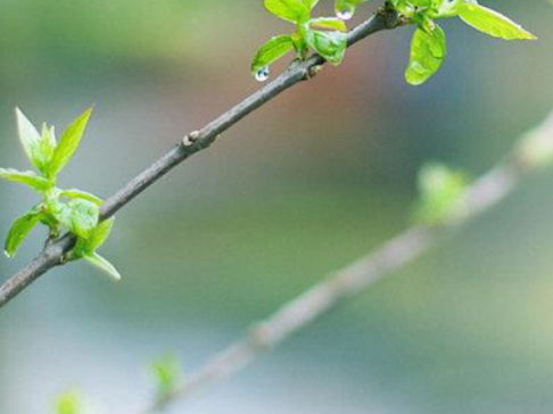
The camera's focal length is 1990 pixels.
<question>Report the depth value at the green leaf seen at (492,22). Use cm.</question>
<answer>Roughly 36.0 centimeters from the viewpoint.</answer>
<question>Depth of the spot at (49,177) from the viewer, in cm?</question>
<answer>It's roughly 38.4 centimeters from the lens.</answer>
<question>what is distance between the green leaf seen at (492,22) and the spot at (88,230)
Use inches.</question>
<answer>3.3 inches</answer>
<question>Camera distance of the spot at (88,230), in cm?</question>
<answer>Somewhere near 37.2 centimeters.</answer>
